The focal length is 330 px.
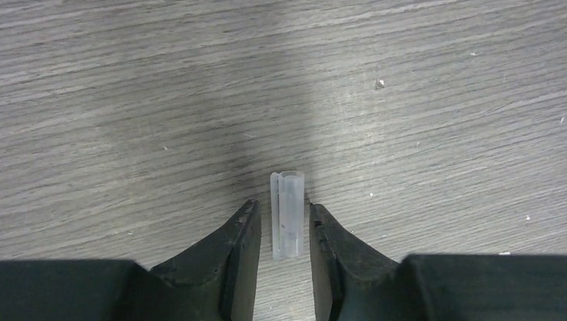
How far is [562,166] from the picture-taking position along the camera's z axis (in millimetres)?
173

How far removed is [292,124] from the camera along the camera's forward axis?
142mm

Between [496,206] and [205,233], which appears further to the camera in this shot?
[496,206]

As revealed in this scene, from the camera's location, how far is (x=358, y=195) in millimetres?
158

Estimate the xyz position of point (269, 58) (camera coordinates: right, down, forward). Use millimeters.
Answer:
(-6, -41, 132)

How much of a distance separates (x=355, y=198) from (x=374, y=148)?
0.084 ft

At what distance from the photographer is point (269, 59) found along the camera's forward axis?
0.13 m

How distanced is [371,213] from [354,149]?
0.04 meters

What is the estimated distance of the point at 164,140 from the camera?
136mm

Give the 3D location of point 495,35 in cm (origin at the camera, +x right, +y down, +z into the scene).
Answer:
(9.5, -5.6, 14.5)

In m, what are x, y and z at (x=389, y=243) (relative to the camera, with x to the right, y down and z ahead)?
(0.055, 0.043, 0.170)

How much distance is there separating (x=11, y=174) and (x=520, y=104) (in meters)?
0.23

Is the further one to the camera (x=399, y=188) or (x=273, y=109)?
(x=399, y=188)

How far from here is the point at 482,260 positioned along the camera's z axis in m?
0.03

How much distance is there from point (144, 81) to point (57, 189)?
2.30 inches

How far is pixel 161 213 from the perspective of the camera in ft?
0.48

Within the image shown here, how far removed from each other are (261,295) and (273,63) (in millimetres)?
114

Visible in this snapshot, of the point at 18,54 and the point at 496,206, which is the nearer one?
the point at 18,54

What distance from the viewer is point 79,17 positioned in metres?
0.12

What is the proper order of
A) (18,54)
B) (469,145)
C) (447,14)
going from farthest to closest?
(469,145)
(447,14)
(18,54)

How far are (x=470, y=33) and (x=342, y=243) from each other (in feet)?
0.38

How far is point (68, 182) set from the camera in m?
0.13

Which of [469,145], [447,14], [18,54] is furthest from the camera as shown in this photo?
[469,145]
